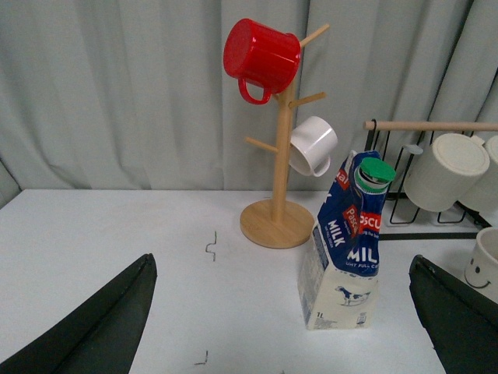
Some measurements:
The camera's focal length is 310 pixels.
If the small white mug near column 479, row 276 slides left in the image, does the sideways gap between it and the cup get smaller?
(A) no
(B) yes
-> (B)
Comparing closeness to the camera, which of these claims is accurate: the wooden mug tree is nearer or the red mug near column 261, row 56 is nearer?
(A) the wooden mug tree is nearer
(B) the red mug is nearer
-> (B)
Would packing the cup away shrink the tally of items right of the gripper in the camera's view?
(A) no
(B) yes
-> (B)
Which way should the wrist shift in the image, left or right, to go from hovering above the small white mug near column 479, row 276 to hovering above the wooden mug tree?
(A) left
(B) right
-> (A)
